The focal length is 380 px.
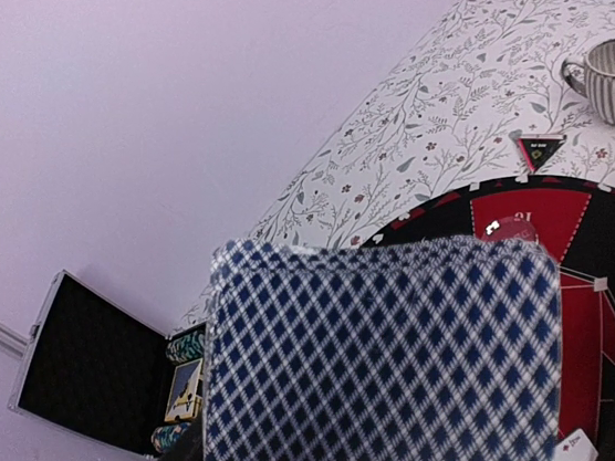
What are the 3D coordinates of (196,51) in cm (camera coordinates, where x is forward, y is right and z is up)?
(52.3, -17.4, 27.6)

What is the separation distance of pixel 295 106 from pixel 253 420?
0.626 meters

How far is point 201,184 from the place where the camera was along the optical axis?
1.957 ft

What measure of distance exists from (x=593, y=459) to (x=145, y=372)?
1.826 feet

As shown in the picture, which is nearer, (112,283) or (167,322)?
(112,283)

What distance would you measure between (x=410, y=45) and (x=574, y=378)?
2.311ft

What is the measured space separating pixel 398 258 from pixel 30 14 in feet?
1.981

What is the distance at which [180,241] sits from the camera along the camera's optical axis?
0.607m

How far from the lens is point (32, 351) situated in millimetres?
359

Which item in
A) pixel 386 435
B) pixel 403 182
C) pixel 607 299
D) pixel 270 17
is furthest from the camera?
pixel 270 17

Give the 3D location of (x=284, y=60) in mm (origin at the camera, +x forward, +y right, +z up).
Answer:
(598, -40, 290)

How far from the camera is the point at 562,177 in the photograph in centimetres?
33.4

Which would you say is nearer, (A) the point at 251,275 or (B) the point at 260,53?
(A) the point at 251,275

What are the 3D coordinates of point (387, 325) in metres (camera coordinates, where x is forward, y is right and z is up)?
(0.061, 0.013, -0.016)

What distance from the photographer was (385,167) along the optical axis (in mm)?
535

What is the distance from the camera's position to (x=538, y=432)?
45mm

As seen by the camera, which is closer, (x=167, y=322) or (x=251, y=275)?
(x=251, y=275)

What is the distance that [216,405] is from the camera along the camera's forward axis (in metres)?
0.068

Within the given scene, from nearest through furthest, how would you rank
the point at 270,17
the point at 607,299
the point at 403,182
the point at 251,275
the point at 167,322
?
the point at 251,275 → the point at 607,299 → the point at 403,182 → the point at 270,17 → the point at 167,322

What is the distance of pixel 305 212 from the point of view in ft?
1.942

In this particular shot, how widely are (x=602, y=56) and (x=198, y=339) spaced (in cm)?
63.4

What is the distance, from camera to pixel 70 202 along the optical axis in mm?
495

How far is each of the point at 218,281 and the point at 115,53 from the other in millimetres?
539
